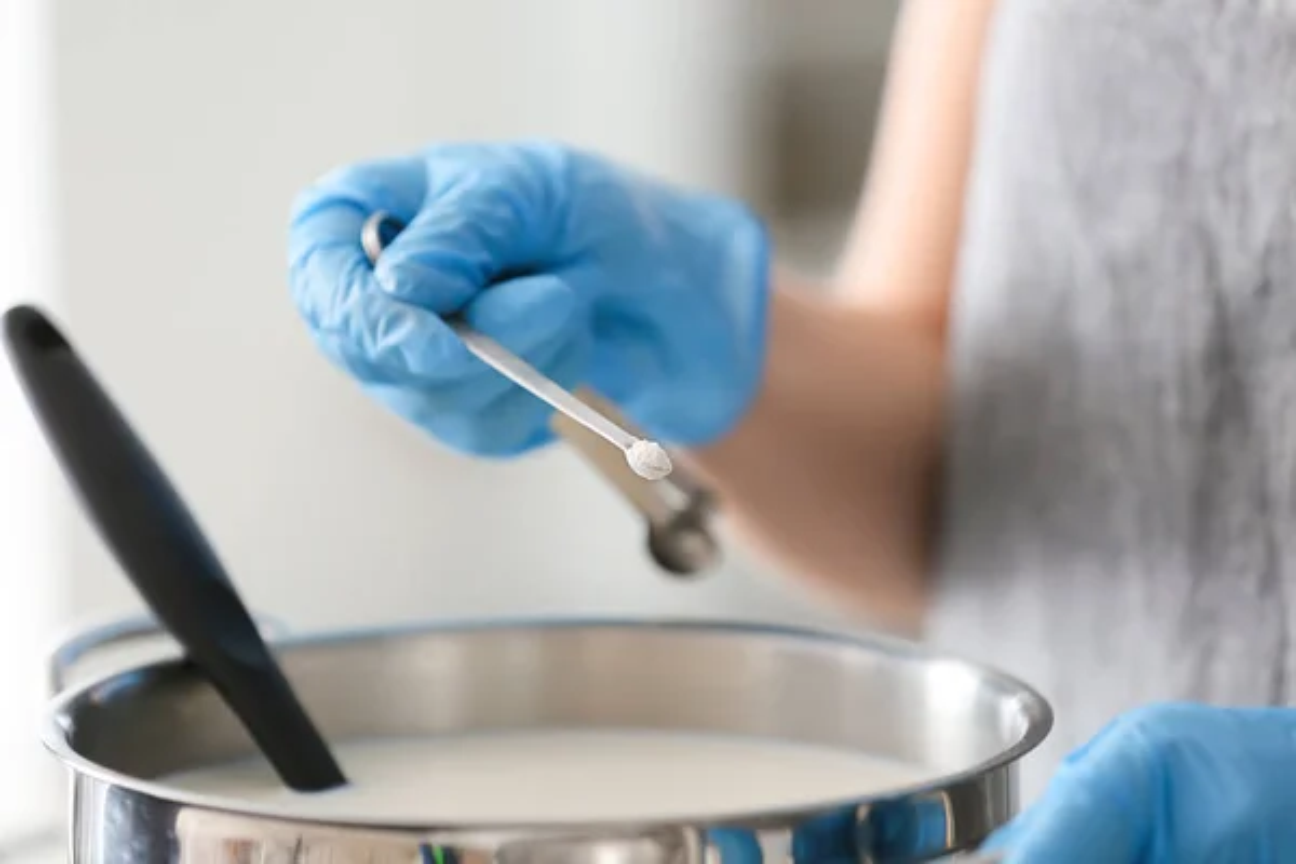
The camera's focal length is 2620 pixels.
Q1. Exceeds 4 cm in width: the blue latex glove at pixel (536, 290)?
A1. Yes.

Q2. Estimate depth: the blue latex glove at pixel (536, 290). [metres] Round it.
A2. Estimated at 0.71 m.

